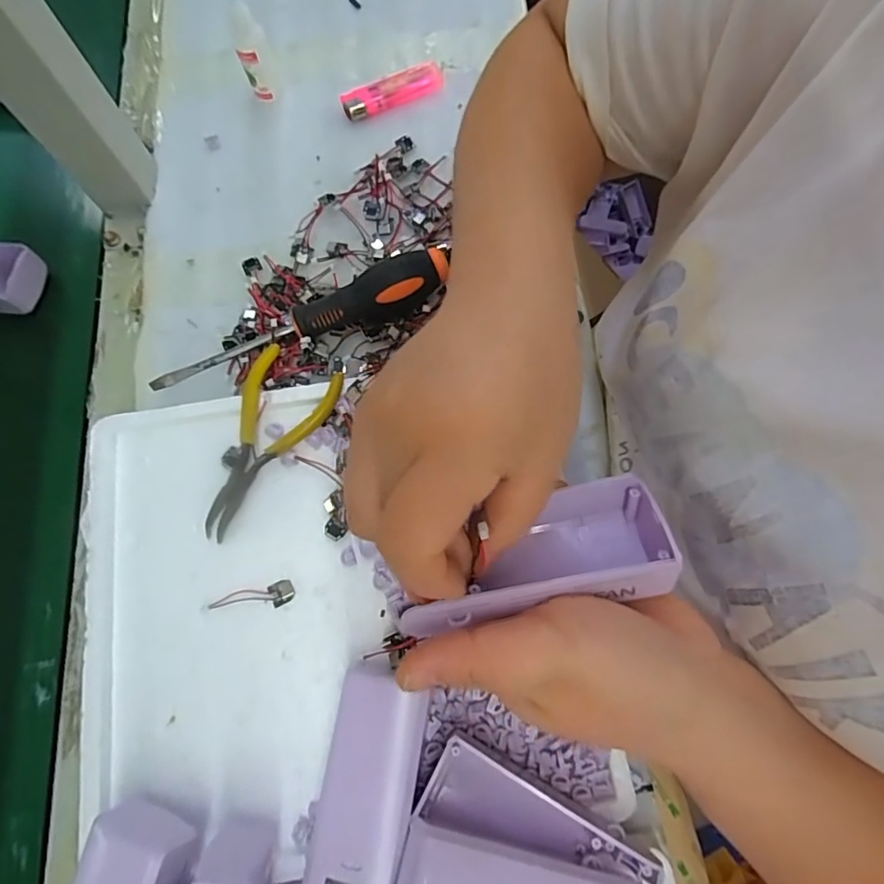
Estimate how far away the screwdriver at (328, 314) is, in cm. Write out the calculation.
Edge pixels: (151, 382), (442, 285)
Physical size parallel to the image plane ≈ 19.8 cm
Size in pixels = sqrt((442 - 151)^2 + (382 - 285)^2) = 307 px
Focal length ≈ 530 px
Depth = focal length * physical size / size in pixels = 530 * 19.8 / 307 = 34.2 cm
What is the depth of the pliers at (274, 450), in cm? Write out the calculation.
Edge pixels: (275, 344), (219, 543)
Physical size parallel to the image plane ≈ 12.3 cm
Size in pixels = sqrt((275 - 219)^2 + (543 - 344)^2) = 207 px
Depth = focal length * physical size / size in pixels = 530 * 12.3 / 207 = 31.5 cm
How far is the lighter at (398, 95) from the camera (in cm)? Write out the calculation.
Edge pixels: (343, 110), (443, 74)
Physical size parallel to the image plane ≈ 8.3 cm
Size in pixels = sqrt((443 - 343)^2 + (110 - 74)^2) = 106 px
Depth = focal length * physical size / size in pixels = 530 * 8.3 / 106 = 41.5 cm
